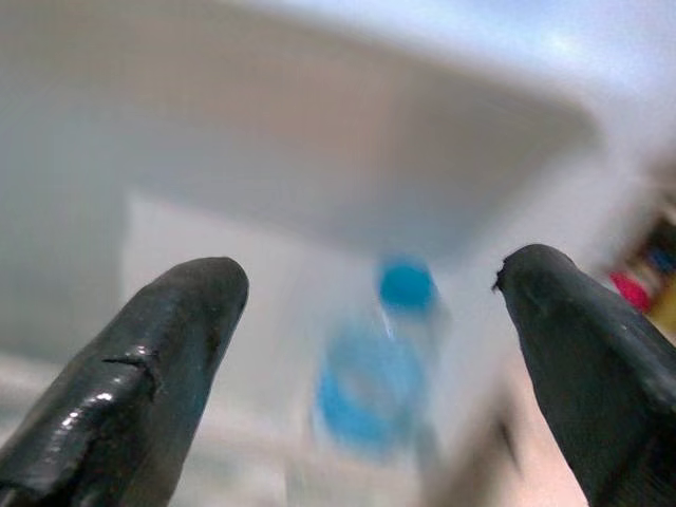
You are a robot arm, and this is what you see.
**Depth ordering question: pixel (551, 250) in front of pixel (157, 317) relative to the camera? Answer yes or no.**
no

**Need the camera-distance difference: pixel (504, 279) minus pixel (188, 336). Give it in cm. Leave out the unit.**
3.3

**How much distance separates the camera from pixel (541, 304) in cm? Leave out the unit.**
8.3

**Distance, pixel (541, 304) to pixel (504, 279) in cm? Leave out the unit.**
2.0

